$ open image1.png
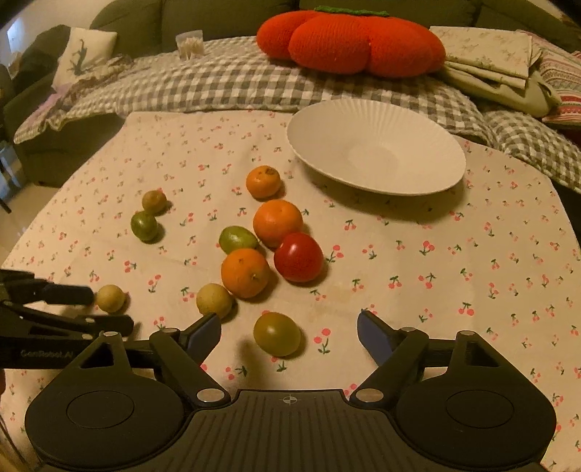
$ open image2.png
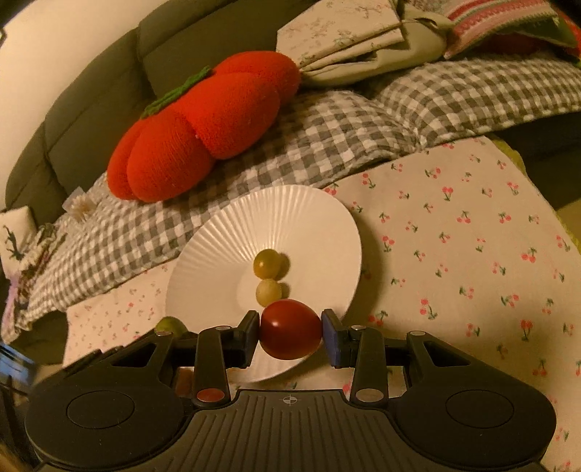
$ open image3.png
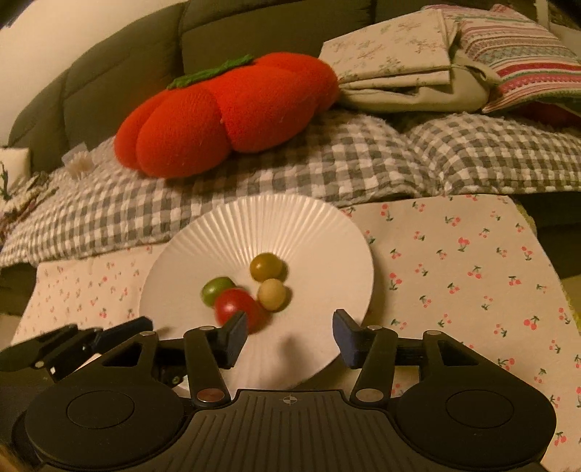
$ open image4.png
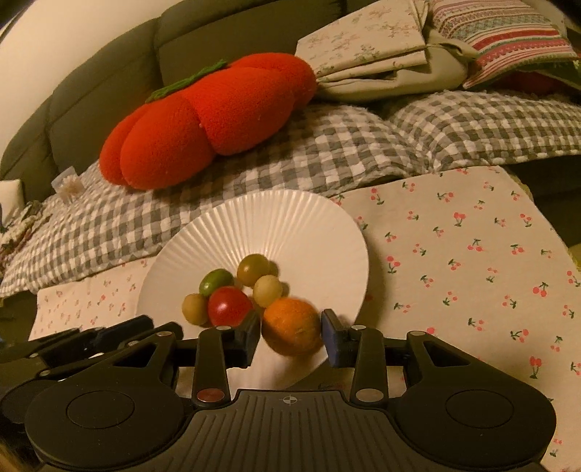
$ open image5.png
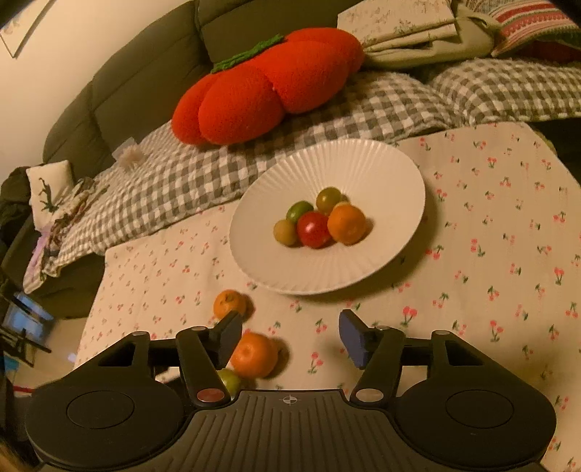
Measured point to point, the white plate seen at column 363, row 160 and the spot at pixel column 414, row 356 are 26.0 centimetres apart.
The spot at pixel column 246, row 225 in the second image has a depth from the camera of 31.0 centimetres.
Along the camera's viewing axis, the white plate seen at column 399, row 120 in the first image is 32.3 centimetres out.
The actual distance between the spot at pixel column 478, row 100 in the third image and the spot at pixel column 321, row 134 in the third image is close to 27.9 centimetres.
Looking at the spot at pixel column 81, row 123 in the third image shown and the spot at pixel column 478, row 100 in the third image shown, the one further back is the spot at pixel column 81, row 123 in the third image shown.
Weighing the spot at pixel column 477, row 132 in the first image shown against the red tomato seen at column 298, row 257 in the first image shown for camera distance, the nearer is the red tomato seen at column 298, row 257 in the first image shown.
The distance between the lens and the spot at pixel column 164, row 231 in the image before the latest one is 31.9 centimetres.
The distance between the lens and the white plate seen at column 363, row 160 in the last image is 29.6 centimetres.
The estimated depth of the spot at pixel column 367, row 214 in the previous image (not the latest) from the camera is 26.3 centimetres.
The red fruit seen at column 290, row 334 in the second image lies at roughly 12.4 centimetres from the camera.
